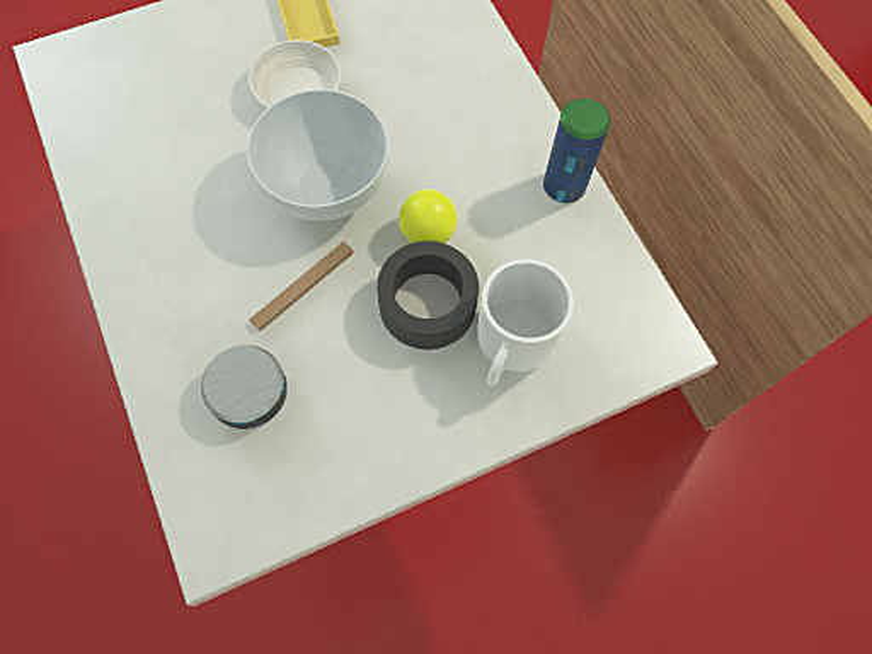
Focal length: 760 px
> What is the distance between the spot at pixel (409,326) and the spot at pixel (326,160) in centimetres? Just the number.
26.2
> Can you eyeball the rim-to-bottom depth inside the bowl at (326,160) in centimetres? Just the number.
7.9
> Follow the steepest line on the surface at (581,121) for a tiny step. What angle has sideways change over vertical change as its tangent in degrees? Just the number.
89
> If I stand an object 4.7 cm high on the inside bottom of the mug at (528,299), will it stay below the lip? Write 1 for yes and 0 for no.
1
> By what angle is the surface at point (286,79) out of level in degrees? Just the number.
2
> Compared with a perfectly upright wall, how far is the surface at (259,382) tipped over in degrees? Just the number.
90
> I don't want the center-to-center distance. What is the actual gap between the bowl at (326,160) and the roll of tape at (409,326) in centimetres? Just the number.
6.7
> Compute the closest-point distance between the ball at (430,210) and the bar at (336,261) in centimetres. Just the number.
6.1
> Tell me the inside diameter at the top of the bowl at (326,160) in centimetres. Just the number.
15.2
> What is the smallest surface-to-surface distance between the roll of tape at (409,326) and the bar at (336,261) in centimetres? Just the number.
5.3
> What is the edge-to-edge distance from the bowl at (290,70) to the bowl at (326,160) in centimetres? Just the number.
2.0
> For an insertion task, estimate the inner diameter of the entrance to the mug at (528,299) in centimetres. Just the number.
8.3
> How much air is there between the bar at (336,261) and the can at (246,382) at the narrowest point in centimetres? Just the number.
2.7
